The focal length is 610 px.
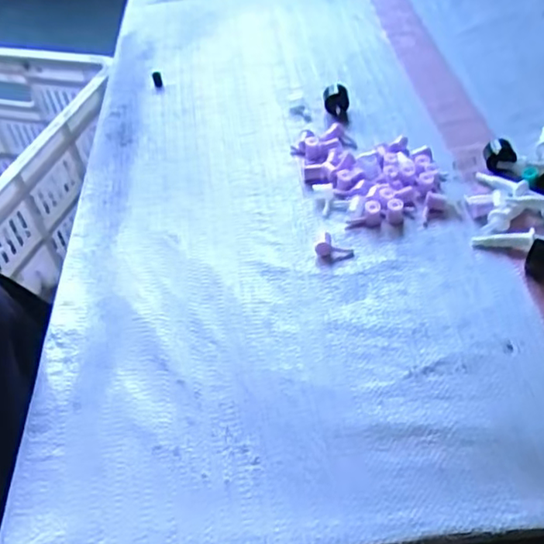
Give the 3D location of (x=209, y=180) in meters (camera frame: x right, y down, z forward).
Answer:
(-0.068, -0.101, 0.669)

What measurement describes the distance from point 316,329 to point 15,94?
2.458 ft

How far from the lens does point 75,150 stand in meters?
0.827

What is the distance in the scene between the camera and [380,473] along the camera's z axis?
1.403ft

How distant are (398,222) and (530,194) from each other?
12.7cm

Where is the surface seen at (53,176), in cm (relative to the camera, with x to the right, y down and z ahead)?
(-29.5, -12.9, 83.0)

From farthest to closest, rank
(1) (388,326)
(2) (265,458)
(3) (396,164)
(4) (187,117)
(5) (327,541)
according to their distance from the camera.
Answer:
1. (4) (187,117)
2. (3) (396,164)
3. (1) (388,326)
4. (2) (265,458)
5. (5) (327,541)

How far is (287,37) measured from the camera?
86.3cm

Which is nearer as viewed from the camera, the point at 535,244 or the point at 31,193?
the point at 535,244

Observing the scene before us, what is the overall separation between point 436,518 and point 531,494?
67 mm

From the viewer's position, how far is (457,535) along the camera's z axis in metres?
0.394

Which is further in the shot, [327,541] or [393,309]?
[393,309]

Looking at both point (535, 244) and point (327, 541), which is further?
point (535, 244)

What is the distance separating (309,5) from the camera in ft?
3.066

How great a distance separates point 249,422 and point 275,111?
1.388 feet

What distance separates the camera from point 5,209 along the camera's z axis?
75.1 cm

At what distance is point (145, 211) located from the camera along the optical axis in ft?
2.108

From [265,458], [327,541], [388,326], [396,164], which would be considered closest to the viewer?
[327,541]

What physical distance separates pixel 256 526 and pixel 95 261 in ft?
1.041

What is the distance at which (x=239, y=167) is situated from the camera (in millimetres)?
684

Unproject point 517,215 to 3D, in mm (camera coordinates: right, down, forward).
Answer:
(237, -55, 578)

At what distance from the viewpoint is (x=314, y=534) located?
404 millimetres

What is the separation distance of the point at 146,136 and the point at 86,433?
1.274ft
